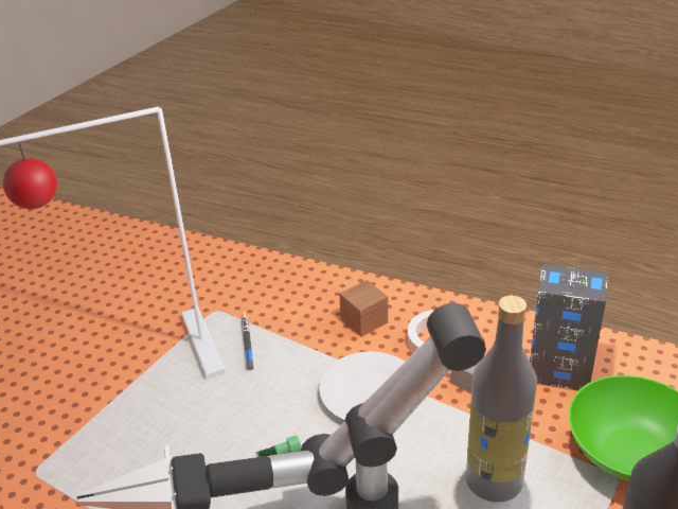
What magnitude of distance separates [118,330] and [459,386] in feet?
1.86

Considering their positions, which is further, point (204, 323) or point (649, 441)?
point (204, 323)

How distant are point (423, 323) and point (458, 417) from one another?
19.3 cm

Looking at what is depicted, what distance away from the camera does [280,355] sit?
133.0cm

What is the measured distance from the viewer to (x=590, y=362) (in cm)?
120.5

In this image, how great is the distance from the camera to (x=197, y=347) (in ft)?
4.38

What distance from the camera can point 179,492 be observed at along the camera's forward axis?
3.261 feet

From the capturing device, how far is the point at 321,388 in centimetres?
124.9

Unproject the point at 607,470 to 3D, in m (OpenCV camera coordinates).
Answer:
(0.340, 0.273, 1.072)

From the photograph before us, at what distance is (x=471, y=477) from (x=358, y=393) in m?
0.23

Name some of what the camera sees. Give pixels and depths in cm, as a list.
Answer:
- cube (363,308): 132.9 cm
- bottle (501,409): 99.2 cm
- bowl (627,420): 118.6 cm

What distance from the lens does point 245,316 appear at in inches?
54.94

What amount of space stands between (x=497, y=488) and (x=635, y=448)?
0.709 feet

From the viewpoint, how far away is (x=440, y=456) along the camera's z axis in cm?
115.6

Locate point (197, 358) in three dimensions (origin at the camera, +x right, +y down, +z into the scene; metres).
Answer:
(-0.223, 0.165, 1.332)

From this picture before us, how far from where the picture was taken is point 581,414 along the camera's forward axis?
1.17 m

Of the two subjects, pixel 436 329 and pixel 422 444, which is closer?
pixel 436 329

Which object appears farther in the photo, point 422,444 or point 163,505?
point 422,444
